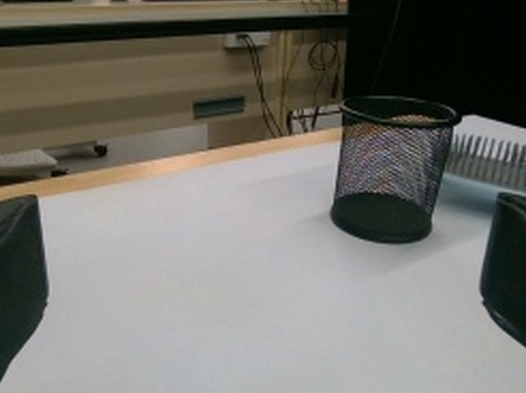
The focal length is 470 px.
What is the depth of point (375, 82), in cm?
154.1
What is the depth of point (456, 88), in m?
1.50
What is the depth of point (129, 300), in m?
0.30
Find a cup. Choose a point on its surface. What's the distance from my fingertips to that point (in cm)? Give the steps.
Where the fingertips would meet: at (252, 214), depth ~ 11.4 cm
Cup: at (396, 127), depth ~ 32.4 cm
Ahead = object depth - fingertip depth = 32.4 - 11.4 = 21.0 cm
Right of the fingertips ~ 11.9 cm
Down from the fingertips ~ -4.7 cm
Distance = sqrt(ahead**2 + right**2 + down**2) = sqrt(21.0**2 + 11.9**2 + (-4.7)**2) = 24.6 cm
